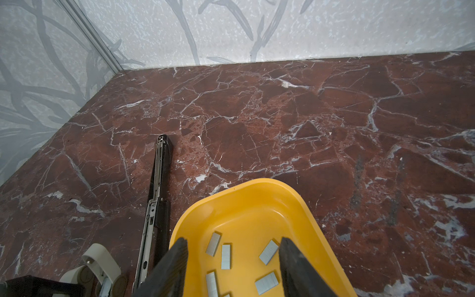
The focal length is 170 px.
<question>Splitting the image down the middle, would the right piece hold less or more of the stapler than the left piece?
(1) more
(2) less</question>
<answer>(2)</answer>
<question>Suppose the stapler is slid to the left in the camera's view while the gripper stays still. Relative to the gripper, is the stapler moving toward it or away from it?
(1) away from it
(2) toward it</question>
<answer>(1)</answer>
